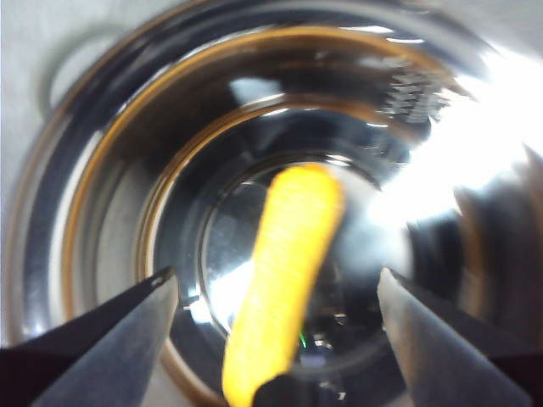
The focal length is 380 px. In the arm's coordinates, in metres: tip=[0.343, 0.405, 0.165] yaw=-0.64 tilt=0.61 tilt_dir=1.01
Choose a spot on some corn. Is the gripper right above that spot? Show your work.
Corn: pixel (284, 281)
Where the gripper would land: (283, 281)
Offset right in the image ≈ 0.001 m
Offset up in the image ≈ 0.001 m
Image right, in the arm's axes = (cos(yaw), sin(yaw)) = (cos(-0.64), sin(-0.64)) = (0.802, -0.597)
Image up, in the arm's axes = (-sin(yaw), cos(yaw)) = (0.597, 0.802)
Move = offset right * image right + offset up * image up = 0.001 * (0.802, -0.597) + 0.001 * (0.597, 0.802) = (0.001, 0.000) m
Target = tip + move = (0.343, 0.405) + (0.001, 0.000) = (0.344, 0.405) m
Length of the move = sqrt(0.001^2 + 0.000^2) = 0.001 m
Lined up (within 0.02 m)? 0.001 < 0.02, so yes
